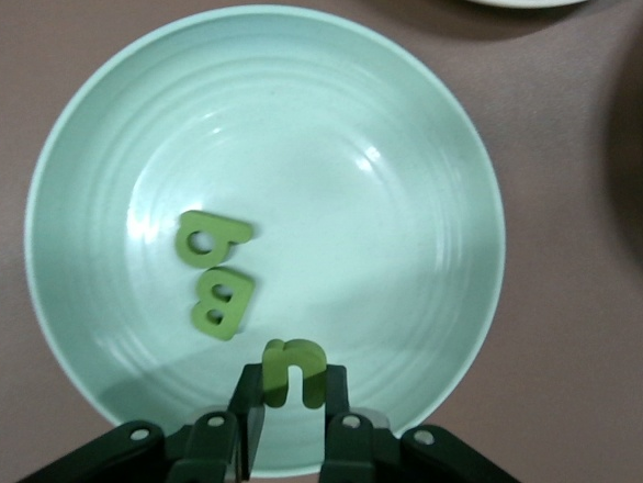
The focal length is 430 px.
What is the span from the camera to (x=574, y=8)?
19.5cm

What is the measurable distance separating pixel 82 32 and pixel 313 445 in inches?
8.37

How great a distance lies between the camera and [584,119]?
0.202m

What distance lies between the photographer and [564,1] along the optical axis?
0.170 m

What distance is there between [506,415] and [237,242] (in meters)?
0.166

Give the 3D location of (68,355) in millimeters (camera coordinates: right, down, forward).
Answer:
(-107, 48, 177)

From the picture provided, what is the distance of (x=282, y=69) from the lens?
7.19 inches

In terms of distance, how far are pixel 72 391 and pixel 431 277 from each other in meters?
0.184

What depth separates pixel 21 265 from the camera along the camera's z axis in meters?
0.198

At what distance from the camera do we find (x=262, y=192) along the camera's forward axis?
195 millimetres

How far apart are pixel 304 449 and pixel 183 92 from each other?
0.553 ft

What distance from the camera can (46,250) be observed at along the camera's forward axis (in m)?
0.174

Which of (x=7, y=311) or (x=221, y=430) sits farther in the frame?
(x=7, y=311)

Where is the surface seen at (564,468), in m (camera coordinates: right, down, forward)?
(0.131, 0.123, 0.228)

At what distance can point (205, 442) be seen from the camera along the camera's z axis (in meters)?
0.112

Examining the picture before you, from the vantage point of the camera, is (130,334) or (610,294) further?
(610,294)

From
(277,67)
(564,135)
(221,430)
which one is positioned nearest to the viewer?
(221,430)

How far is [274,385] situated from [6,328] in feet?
0.472

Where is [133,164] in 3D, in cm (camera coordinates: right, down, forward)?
(-8.3, -3.4, 18.7)

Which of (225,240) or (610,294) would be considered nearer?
(225,240)

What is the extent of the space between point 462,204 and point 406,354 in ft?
0.245

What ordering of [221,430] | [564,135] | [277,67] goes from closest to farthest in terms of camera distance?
1. [221,430]
2. [277,67]
3. [564,135]

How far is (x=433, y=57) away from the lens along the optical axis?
195mm
